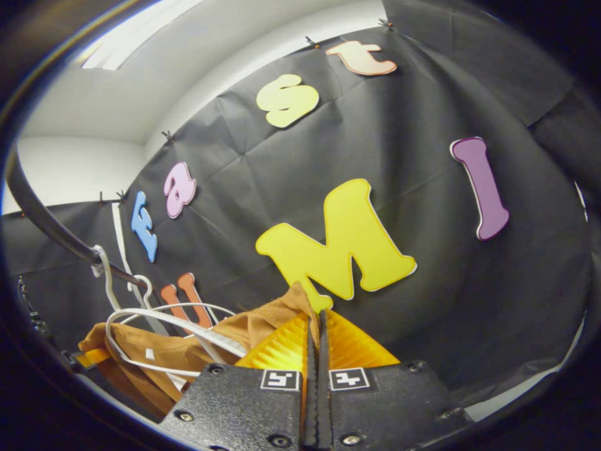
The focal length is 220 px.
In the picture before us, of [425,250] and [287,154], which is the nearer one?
[425,250]

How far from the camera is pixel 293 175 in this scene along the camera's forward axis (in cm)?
60.6

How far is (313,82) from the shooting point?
615mm

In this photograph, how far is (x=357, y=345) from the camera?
9.3 cm

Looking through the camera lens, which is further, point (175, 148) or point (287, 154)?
point (175, 148)

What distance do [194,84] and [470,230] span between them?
245.6 centimetres

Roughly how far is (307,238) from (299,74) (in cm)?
72.0

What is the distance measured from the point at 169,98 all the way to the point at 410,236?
8.056ft

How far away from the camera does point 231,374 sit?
0.206ft

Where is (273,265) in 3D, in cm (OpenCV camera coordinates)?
(-8.1, 13.3, 61.4)

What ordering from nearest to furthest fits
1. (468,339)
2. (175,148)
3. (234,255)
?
(468,339), (234,255), (175,148)

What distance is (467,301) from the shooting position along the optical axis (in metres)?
0.392

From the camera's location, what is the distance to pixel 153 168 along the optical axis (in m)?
0.883

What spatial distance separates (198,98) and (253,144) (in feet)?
4.558

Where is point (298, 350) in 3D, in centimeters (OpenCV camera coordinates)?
(-0.2, 7.3, 9.2)

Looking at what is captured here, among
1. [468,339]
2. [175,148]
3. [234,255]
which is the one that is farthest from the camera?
[175,148]

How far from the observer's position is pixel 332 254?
0.538m

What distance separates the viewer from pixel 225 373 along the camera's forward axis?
0.063 meters

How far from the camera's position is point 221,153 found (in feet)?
2.399

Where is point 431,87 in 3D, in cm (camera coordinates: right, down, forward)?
(40.1, -49.9, 43.2)

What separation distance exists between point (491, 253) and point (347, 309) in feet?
1.393

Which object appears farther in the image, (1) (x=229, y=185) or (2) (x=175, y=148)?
(2) (x=175, y=148)

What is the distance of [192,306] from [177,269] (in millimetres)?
189
